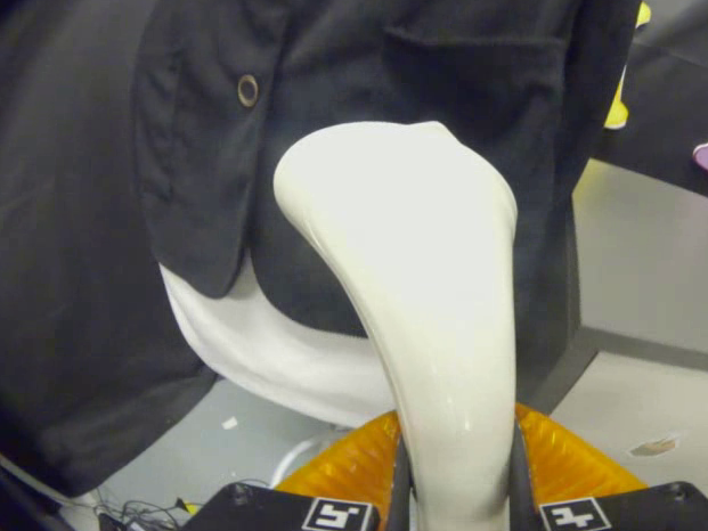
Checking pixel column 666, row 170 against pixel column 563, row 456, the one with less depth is pixel column 563, row 456.
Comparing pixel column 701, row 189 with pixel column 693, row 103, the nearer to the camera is pixel column 693, row 103.
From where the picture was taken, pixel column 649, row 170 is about 510 millimeters away.
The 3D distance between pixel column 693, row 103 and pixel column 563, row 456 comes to 738 millimeters.
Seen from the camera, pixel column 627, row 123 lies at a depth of 475 millimeters.
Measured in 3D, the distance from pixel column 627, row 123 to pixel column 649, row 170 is 122 millimeters.
